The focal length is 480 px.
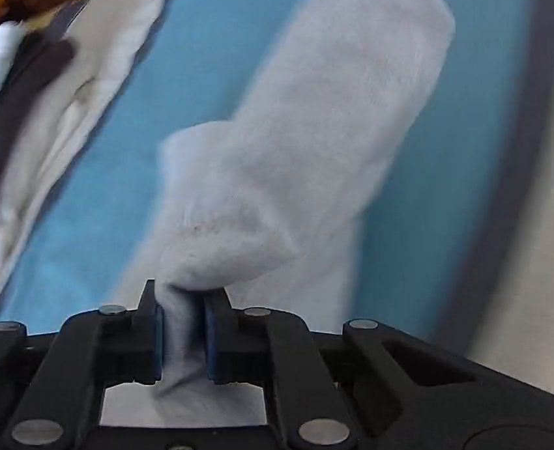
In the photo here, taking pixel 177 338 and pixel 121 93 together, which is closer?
pixel 177 338

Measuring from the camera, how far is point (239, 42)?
17.64 inches

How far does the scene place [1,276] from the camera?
21.57 inches

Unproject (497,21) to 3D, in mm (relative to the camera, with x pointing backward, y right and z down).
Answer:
(-276, 150, -126)

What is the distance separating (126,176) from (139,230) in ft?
0.250

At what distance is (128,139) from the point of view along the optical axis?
499mm

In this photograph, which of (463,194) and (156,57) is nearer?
(463,194)

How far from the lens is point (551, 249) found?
0.216 m

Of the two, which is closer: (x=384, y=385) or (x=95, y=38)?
(x=384, y=385)

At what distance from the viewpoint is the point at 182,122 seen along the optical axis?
45.1 centimetres

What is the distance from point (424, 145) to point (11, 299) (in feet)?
1.584

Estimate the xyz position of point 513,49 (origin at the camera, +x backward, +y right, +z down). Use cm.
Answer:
(-26.3, 15.1, -10.2)

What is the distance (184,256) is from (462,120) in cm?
21.9

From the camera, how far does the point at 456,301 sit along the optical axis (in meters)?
0.242

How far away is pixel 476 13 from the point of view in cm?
28.9

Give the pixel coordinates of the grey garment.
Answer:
[317, 133]

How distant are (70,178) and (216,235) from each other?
0.488 m

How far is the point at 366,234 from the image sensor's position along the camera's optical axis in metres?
0.290
